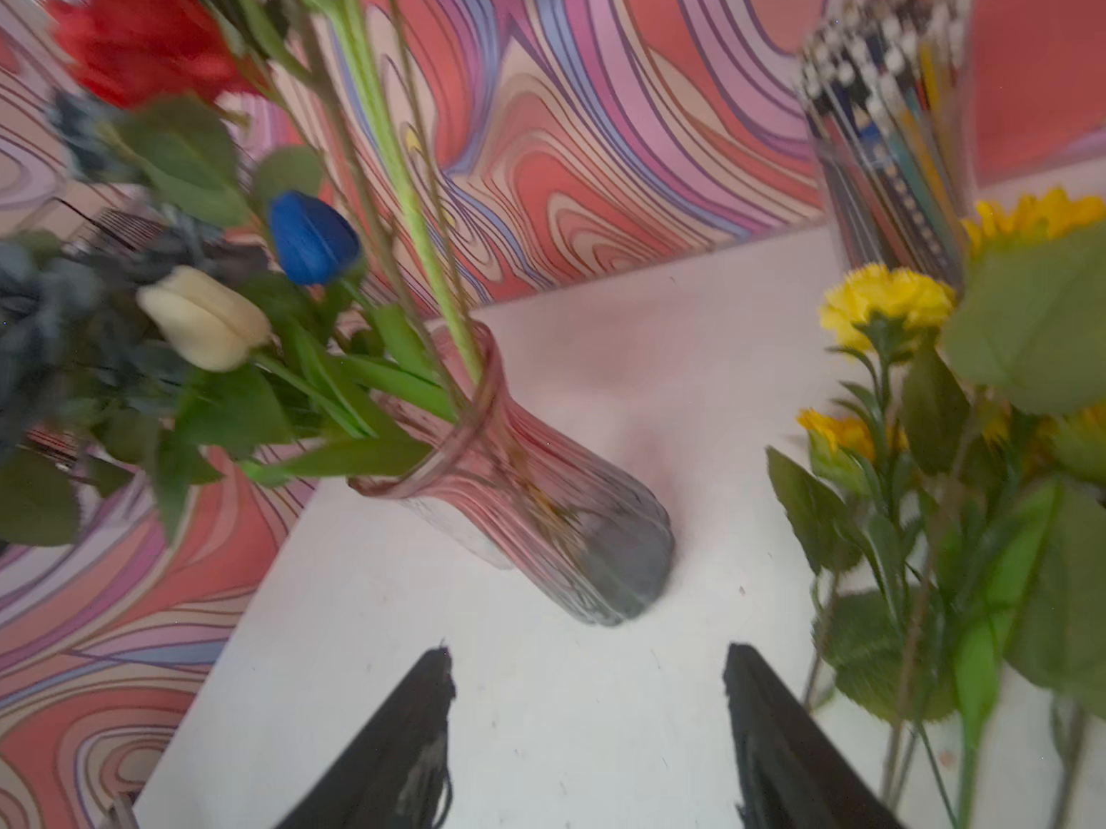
**How wide should I open the fingers to get around the blue tulip at column 312, row 232?**
approx. 36 millimetres

